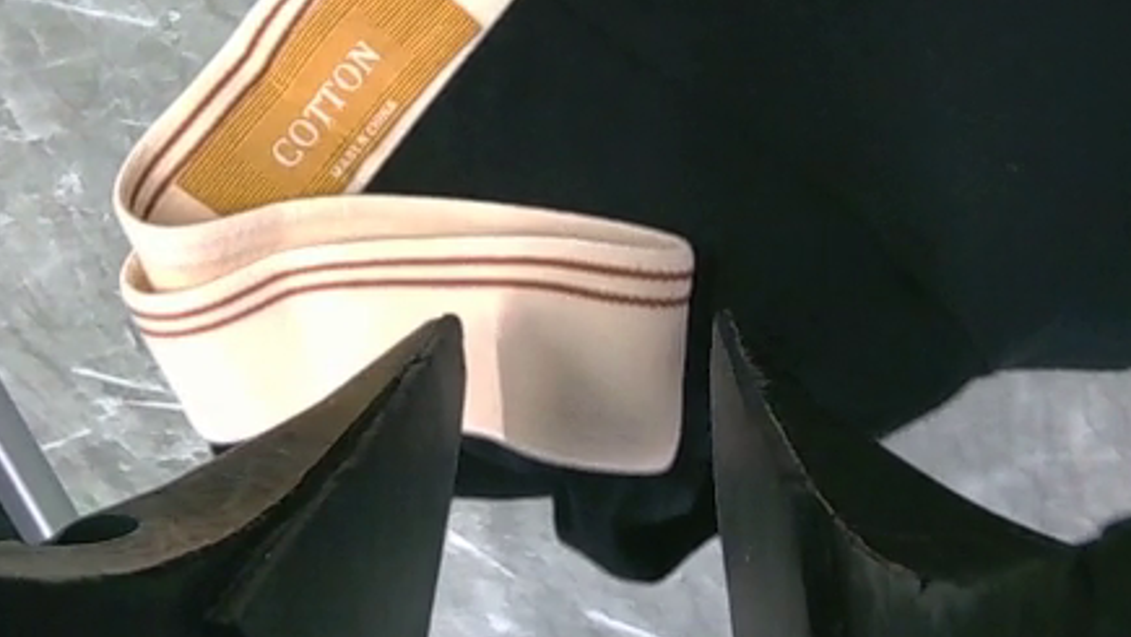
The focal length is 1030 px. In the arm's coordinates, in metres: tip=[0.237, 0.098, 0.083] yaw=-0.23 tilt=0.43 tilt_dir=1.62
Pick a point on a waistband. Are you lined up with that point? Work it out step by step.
Waistband: at (417, 266)
Going straight down, the gripper lands at: (588, 318)
Offset right in the image ≈ -0.029 m
Offset up in the image ≈ 0.002 m
Image right, in the arm's axes = (cos(yaw), sin(yaw)) = (cos(-0.23), sin(-0.23)) = (0.974, -0.228)
Image up, in the arm's axes = (-sin(yaw), cos(yaw)) = (0.228, 0.974)
Move = offset right × image right + offset up × image up = -0.029 × (0.974, -0.228) + 0.002 × (0.228, 0.974) = (-0.028, 0.009) m
New position = tip + move = (0.237, 0.098) + (-0.028, 0.009) = (0.209, 0.107) m
Distance to move = √((-0.028)² + 0.009²) = 0.029 m
Lined up (within 0.02 m)? 0.029 ≥ 0.02, so no
